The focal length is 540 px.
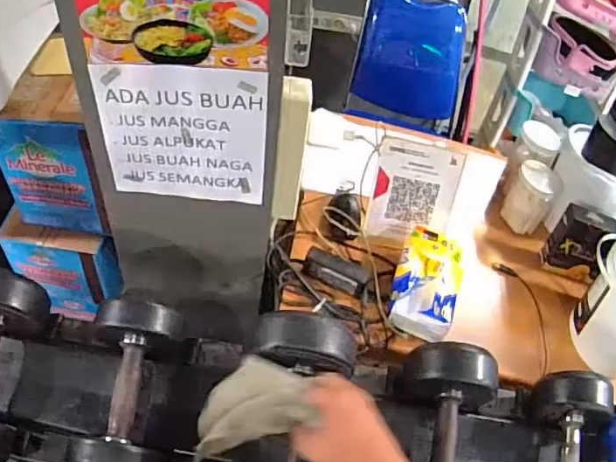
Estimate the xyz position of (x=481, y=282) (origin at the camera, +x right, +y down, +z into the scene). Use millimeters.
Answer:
(336, 82, 998)

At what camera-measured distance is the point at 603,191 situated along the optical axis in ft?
3.270

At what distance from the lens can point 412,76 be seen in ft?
6.218

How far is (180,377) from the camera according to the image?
0.697 m

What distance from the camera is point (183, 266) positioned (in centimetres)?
92.9

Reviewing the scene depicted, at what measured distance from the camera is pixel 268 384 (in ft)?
1.830

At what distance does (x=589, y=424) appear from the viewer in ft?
2.427

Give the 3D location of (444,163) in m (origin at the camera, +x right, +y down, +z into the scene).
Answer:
(0.241, -0.122, 0.920)

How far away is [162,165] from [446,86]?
4.942 feet

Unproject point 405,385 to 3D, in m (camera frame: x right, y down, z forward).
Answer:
(0.141, 0.204, 0.721)

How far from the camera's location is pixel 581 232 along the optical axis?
0.997 m

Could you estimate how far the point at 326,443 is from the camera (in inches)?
19.30

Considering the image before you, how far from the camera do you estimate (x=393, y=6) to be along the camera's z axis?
1.844 metres
